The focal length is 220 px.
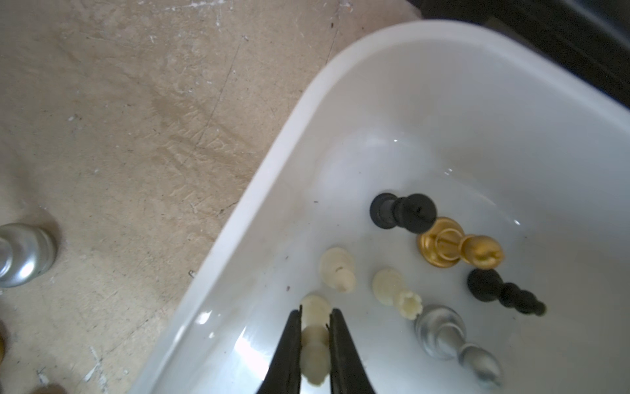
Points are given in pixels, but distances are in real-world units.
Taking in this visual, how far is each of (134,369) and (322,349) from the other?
0.114 m

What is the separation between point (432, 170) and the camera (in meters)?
0.126

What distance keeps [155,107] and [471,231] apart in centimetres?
19.3

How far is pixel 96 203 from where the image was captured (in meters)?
0.122

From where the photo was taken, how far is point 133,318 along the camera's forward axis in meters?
0.119

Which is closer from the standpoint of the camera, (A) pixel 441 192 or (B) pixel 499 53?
(B) pixel 499 53

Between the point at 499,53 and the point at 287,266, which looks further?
the point at 287,266

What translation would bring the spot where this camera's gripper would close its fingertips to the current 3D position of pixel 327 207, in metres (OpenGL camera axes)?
(0.007, 0.045, -0.029)

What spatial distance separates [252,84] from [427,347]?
16.7cm

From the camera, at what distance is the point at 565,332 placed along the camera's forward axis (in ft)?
0.423

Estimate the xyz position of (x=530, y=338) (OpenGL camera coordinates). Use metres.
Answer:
(0.125, -0.077, -0.128)

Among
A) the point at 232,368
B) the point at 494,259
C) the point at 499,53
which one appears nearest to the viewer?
the point at 499,53

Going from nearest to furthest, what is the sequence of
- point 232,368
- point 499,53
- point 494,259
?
point 499,53
point 494,259
point 232,368

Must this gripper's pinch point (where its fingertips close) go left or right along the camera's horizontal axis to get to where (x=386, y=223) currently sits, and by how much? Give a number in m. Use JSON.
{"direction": "right", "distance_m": 0.038}

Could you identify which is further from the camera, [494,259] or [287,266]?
[287,266]

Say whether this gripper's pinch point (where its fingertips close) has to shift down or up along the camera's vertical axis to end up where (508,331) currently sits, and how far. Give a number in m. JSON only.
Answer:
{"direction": "down", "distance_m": 0.020}

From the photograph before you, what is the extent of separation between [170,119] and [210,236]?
0.067 m

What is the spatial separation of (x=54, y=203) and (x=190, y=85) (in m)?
0.095

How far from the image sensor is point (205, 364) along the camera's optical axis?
11.6 centimetres

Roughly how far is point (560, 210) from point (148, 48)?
233 millimetres

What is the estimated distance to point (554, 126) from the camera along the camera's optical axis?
77mm

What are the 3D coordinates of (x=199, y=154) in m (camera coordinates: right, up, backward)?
(-0.065, 0.022, -0.127)

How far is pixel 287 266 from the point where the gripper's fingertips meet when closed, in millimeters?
34

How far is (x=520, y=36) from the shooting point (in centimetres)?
10.8

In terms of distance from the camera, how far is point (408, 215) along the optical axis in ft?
0.275

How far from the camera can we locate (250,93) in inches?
5.13

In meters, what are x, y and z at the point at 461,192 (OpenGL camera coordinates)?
(0.085, 0.002, -0.127)
